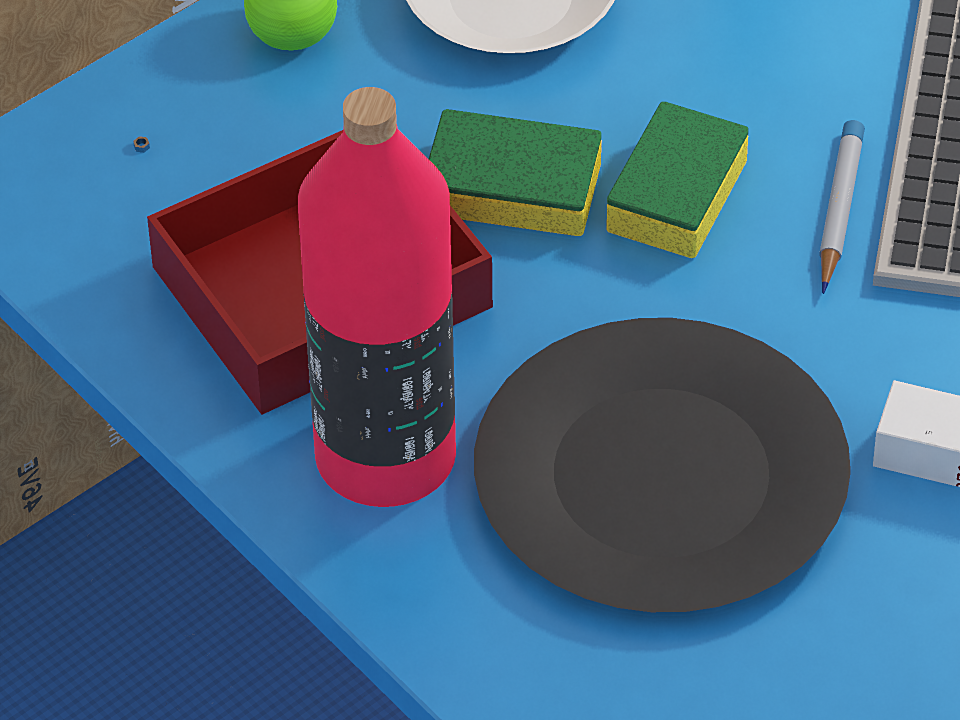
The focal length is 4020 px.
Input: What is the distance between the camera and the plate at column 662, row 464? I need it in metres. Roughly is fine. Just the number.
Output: 2.5
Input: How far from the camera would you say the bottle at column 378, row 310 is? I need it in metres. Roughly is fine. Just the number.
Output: 2.3
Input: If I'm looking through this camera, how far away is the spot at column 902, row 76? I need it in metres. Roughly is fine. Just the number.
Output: 2.7
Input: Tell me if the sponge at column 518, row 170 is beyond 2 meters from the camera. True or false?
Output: true
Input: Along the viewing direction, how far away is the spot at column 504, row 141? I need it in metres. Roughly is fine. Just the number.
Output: 2.6
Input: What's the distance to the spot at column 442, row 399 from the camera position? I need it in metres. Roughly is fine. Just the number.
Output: 2.4
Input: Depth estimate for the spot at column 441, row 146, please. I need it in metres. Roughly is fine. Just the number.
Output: 2.6
